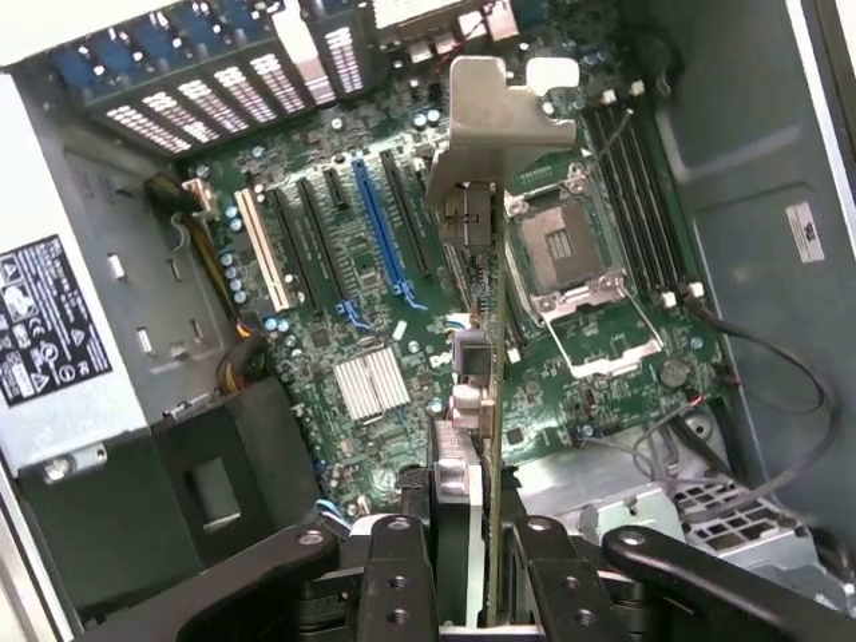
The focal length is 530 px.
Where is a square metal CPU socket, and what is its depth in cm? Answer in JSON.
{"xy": [559, 244], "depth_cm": 37.5}
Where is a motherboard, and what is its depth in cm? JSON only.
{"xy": [357, 284], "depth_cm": 37.6}
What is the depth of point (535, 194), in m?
0.368
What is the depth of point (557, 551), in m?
0.098
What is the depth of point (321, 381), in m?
0.380
